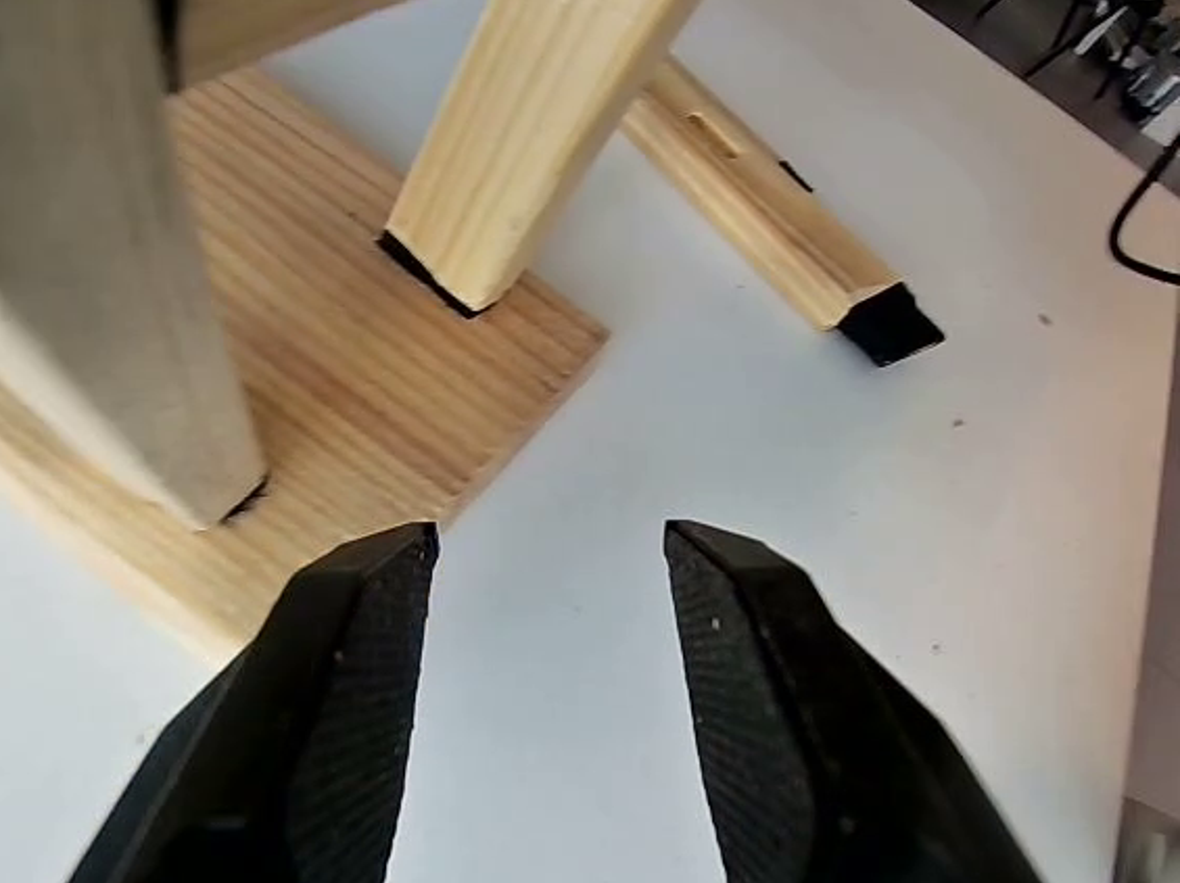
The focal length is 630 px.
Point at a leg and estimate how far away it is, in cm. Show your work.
Location: (575, 32)
Edges: (470, 48), (604, 137)
Size in the image = sqrt((604 - 470)**2 + (137 - 48)**2) = 161 px
Actual size ~ 3.5 cm
Depth = focal length * actual size / size in the image = 630 * 3.5 / 161 = 13.7 cm
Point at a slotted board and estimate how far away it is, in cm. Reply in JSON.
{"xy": [393, 403], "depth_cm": 17.5}
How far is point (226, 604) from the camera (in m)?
0.141
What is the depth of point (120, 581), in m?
0.148
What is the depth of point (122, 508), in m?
0.143
